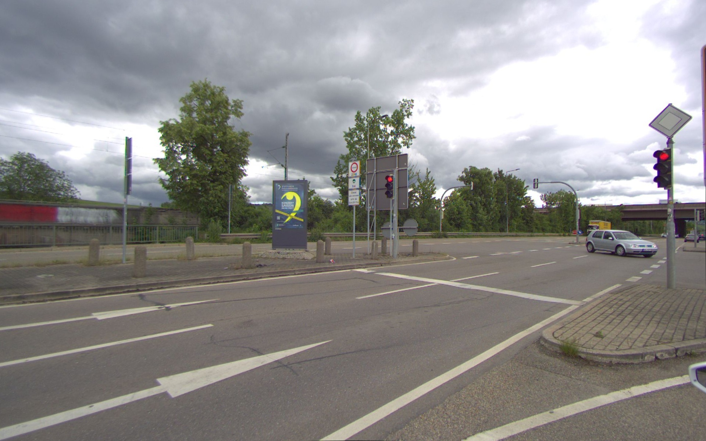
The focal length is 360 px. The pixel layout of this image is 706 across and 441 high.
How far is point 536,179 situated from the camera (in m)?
38.9

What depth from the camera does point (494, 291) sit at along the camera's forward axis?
313 inches

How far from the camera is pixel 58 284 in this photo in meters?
7.14

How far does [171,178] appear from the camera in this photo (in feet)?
79.6

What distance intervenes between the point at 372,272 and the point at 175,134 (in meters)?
17.5

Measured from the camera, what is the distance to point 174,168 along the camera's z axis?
22471 mm

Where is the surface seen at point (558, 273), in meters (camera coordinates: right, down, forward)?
(6.48, 1.54, 11.57)

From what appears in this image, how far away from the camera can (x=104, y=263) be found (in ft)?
33.3

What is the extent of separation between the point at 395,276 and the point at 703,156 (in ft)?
25.3

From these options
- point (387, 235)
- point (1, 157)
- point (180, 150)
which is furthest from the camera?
point (1, 157)

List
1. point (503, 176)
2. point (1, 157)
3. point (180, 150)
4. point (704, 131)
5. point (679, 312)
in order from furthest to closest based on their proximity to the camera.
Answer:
1. point (503, 176)
2. point (1, 157)
3. point (180, 150)
4. point (704, 131)
5. point (679, 312)

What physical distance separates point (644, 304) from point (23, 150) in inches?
2207

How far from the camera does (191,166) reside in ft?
76.3

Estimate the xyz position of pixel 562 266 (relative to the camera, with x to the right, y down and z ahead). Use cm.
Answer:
(758, 154, 1326)

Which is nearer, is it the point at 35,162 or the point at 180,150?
the point at 180,150

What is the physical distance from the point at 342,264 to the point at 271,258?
249cm

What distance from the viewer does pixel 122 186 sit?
11.1m

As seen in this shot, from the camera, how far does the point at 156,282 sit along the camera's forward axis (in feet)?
26.0

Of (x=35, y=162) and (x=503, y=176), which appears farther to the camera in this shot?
(x=503, y=176)

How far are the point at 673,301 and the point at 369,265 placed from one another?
7798mm

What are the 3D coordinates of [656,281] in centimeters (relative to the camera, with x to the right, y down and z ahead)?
(787, 147, 947)

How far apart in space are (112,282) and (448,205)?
4638 centimetres

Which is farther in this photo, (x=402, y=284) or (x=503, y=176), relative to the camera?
(x=503, y=176)
